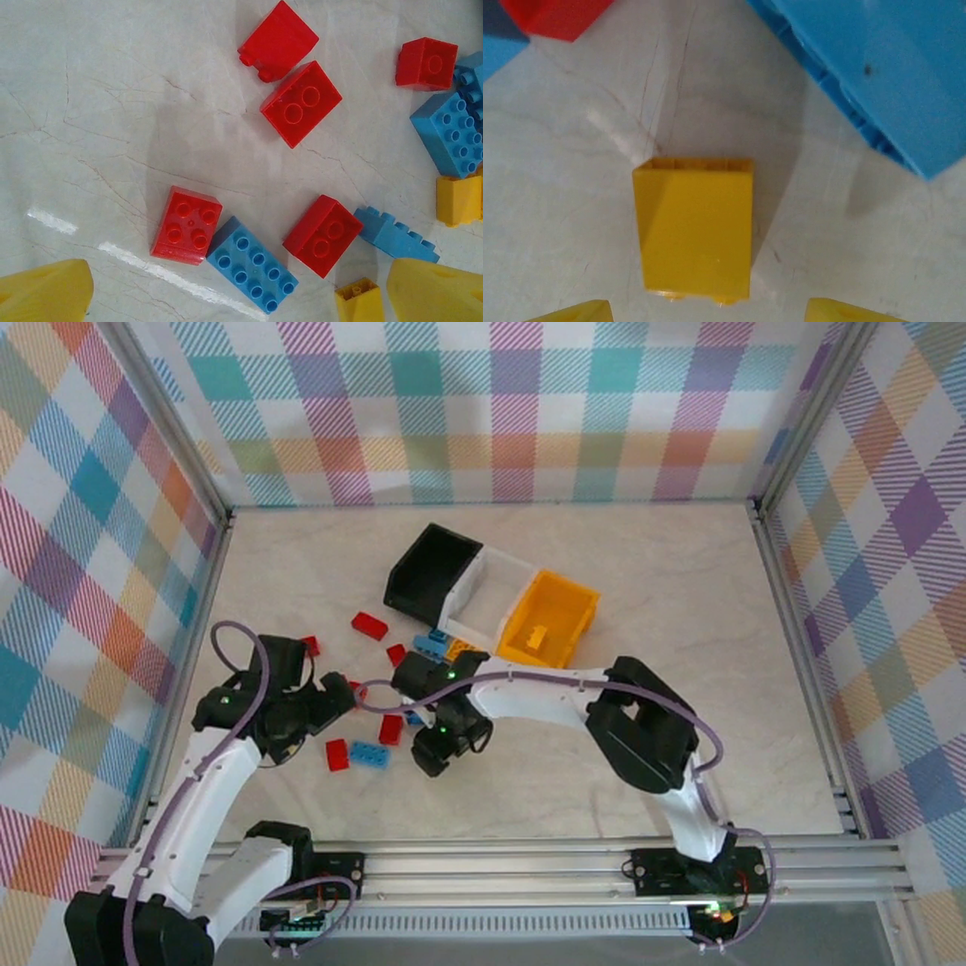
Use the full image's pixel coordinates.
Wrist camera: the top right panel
To face the yellow lego @ (694, 227) head-on, the arm should shift in its camera frame up.
The sideways correction needed to align the end effector with the yellow lego @ (694, 227) is 0.4 cm to the left.
